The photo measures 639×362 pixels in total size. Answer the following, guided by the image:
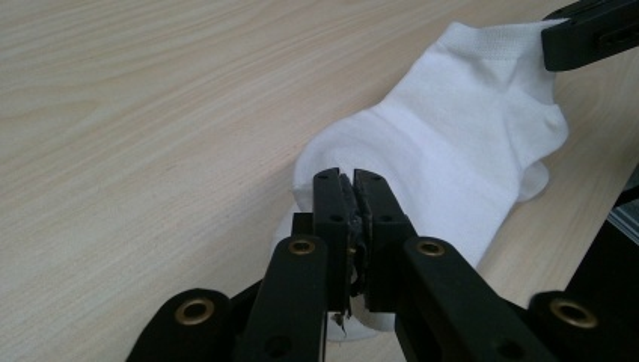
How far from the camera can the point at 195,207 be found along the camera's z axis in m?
0.16

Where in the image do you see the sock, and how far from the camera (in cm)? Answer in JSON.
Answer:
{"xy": [452, 151], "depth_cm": 16.3}

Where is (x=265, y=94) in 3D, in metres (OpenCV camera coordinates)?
(-0.033, -0.054, 0.204)

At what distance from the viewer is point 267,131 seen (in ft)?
0.62

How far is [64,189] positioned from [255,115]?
0.333 ft

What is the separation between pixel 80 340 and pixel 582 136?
1.066ft

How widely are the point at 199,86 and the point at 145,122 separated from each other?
0.04 metres

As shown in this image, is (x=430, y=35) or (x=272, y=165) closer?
(x=272, y=165)

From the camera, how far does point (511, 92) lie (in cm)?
16.7

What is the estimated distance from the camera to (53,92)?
176mm

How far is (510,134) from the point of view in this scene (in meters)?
0.17

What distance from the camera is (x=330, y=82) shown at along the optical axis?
220 millimetres

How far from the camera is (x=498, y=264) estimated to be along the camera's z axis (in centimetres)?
17.5

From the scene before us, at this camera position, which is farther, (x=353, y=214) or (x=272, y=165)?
(x=272, y=165)

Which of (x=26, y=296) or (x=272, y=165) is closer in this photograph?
(x=26, y=296)

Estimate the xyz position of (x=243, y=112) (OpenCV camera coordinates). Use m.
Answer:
(-0.045, -0.041, 0.194)

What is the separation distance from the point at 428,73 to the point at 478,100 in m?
0.03

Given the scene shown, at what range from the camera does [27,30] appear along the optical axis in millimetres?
194
